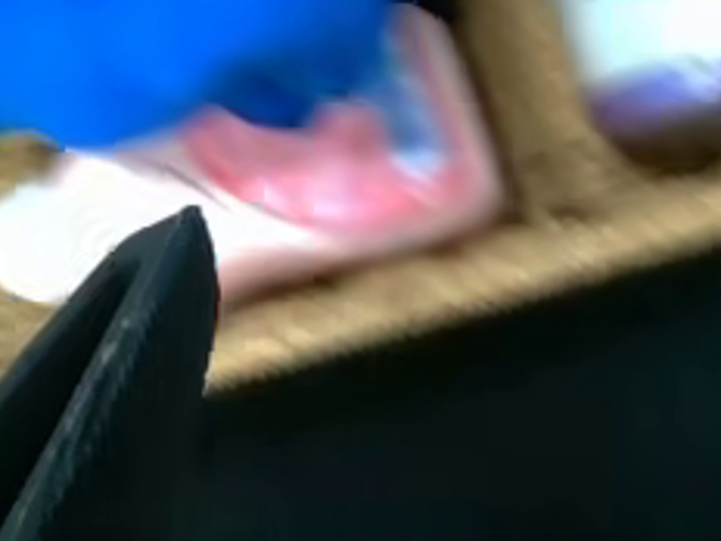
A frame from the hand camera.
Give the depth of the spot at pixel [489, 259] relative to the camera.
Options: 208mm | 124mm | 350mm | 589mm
208mm
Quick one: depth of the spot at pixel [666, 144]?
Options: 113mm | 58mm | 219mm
219mm
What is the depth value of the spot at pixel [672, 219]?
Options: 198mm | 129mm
198mm
